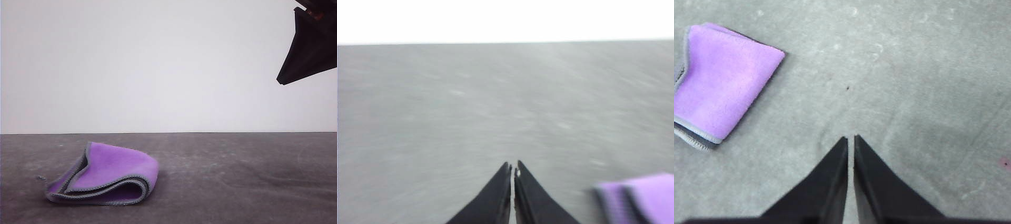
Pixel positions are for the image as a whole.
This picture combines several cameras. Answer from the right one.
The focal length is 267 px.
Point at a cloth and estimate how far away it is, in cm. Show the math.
Location: (718, 83)
Edges: (688, 144), (740, 34)
Size in pixels = sqrt((740 - 688)^2 + (144 - 34)^2) = 122 px
True size ≈ 13.6 cm
Distance = focal length * true size / size in pixels = 267 * 13.6 / 122 = 29.8 cm
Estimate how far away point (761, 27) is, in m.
0.348
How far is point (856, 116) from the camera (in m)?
0.269
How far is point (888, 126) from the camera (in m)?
0.258
